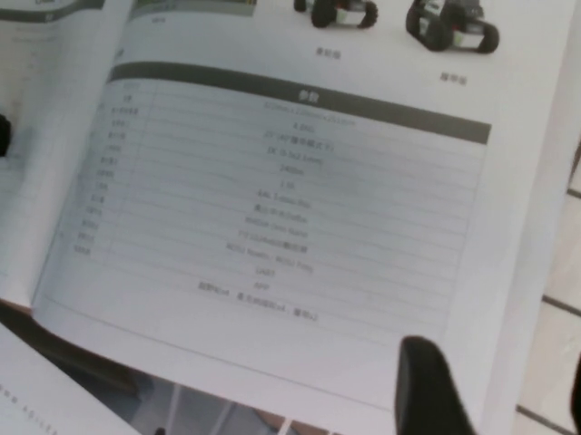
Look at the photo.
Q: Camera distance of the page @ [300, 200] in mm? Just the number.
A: 217
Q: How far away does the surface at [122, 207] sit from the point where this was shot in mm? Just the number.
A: 238
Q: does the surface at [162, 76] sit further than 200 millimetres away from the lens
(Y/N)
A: Y
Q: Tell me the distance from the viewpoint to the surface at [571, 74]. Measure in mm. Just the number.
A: 212
